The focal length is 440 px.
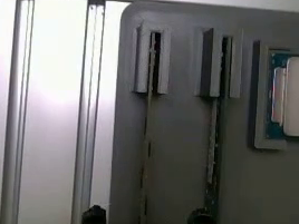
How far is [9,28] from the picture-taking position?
23.8 centimetres

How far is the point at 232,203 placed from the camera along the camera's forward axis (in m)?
0.24

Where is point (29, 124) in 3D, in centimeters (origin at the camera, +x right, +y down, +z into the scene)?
(-6.7, 0.7, 24.0)

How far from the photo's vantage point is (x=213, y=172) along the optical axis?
0.770 feet

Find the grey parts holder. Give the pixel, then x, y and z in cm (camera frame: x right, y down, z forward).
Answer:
[290,202], at (7.7, 4.9, 24.9)

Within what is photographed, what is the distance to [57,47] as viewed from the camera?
0.791 ft

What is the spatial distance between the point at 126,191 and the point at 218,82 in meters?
0.07

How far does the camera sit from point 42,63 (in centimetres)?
24.0

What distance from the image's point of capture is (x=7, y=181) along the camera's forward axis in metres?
0.24

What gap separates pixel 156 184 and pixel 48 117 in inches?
2.75

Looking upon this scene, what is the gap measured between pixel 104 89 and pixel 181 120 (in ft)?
0.15

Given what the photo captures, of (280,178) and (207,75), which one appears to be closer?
(207,75)

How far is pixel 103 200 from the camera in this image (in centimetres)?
24.5

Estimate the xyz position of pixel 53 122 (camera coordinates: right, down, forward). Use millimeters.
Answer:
(-54, 6, 242)

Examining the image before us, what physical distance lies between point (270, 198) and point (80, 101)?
0.384 ft

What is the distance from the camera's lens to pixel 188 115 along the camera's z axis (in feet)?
0.79
